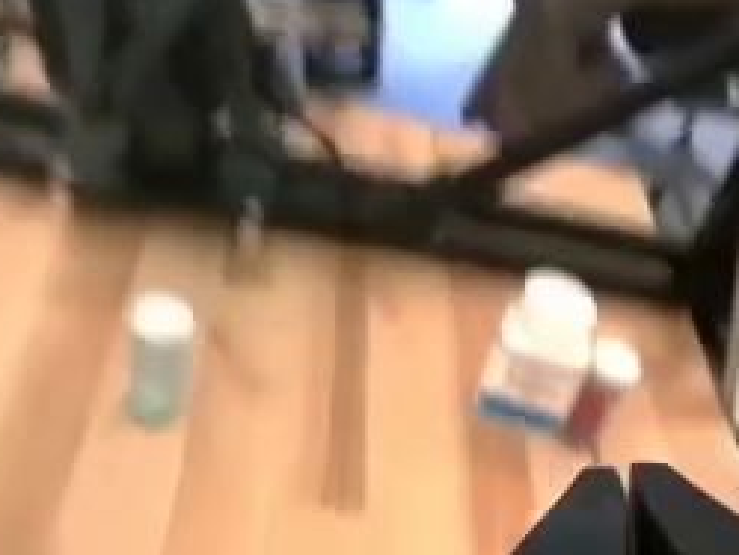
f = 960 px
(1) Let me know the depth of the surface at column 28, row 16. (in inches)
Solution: approximately 15.8 in
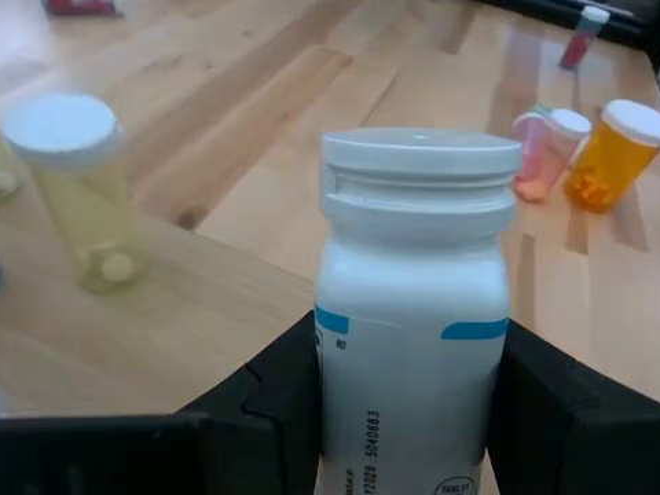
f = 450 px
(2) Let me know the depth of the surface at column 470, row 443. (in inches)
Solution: approximately 3.2 in
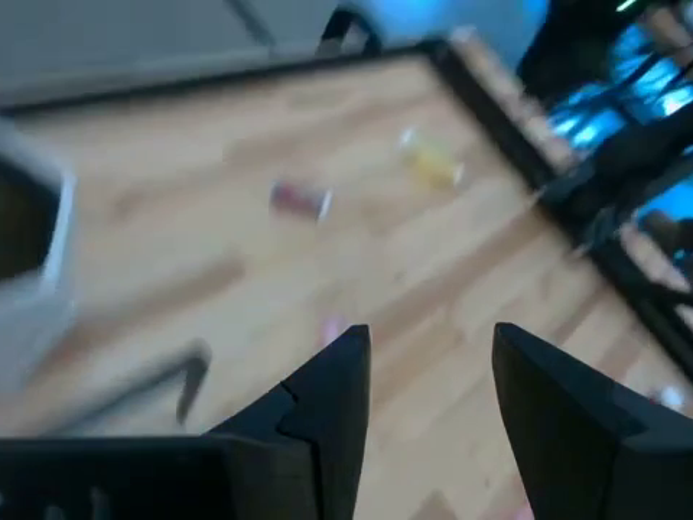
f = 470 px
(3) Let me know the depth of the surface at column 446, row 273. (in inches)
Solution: approximately 22.4 in
